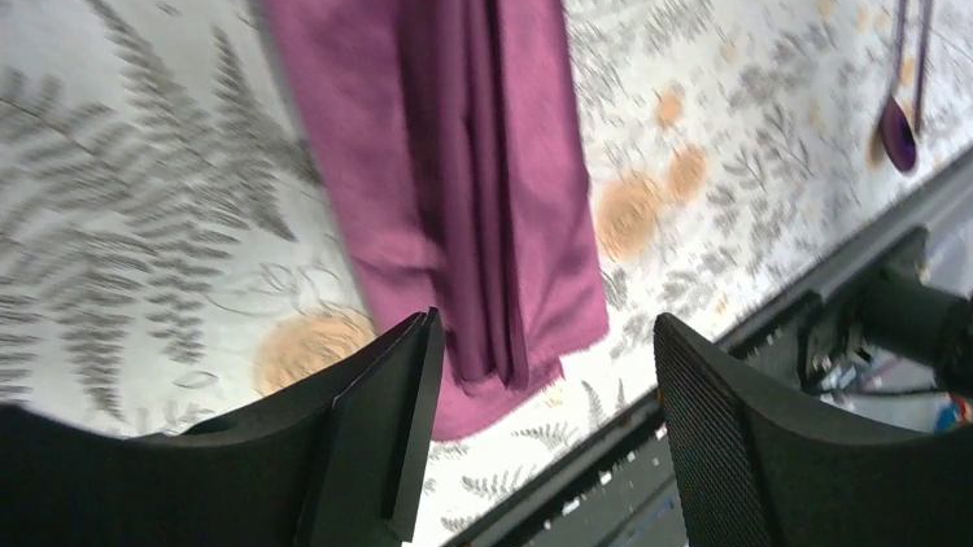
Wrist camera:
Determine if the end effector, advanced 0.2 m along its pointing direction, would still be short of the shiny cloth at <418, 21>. No.
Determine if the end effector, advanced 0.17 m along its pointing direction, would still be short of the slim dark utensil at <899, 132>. Yes.
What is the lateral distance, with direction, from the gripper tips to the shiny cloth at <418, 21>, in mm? Left: 39 mm.
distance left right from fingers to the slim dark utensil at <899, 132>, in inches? Right: 10.1 in.
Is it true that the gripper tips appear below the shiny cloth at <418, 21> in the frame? Yes.
